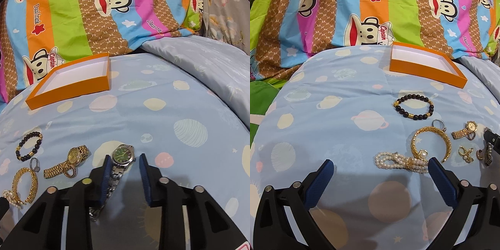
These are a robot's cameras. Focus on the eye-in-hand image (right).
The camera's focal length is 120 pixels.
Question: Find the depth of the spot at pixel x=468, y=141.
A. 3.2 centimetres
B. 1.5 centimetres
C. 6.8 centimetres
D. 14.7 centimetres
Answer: D

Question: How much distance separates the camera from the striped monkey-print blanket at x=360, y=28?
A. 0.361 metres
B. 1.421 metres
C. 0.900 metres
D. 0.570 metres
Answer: A

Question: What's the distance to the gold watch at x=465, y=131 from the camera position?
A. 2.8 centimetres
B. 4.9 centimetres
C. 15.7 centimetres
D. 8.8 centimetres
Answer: C

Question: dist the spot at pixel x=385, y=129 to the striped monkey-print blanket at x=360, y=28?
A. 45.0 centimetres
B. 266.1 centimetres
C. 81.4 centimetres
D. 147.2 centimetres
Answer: A

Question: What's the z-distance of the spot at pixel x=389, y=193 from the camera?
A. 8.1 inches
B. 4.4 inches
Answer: B

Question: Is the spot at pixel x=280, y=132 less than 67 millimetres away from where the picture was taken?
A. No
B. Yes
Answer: A

